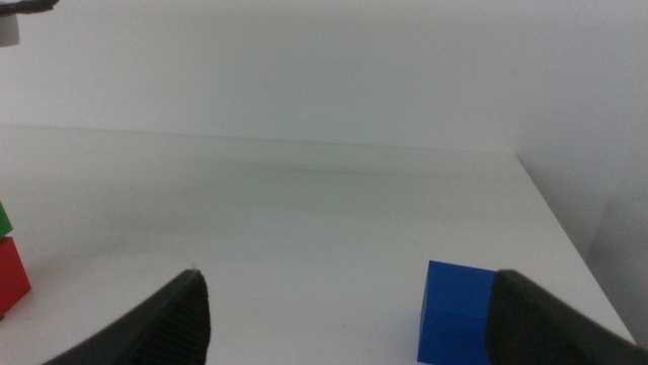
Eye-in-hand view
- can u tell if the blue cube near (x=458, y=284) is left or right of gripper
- Right
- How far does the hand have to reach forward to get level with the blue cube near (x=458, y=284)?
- 0.159 meters
